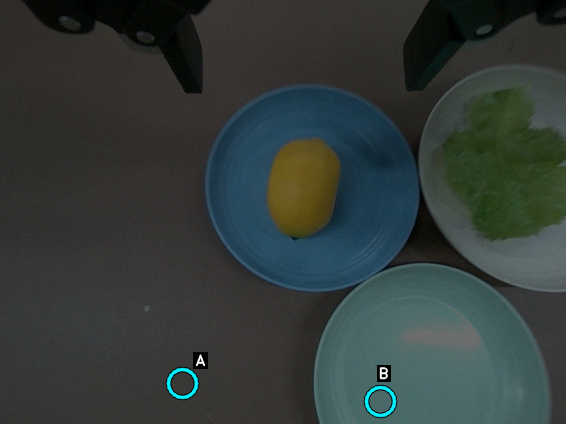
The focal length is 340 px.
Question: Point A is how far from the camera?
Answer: approx. 0.299 m

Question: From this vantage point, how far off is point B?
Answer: approx. 0.296 m

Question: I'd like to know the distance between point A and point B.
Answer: approx. 0.174 m

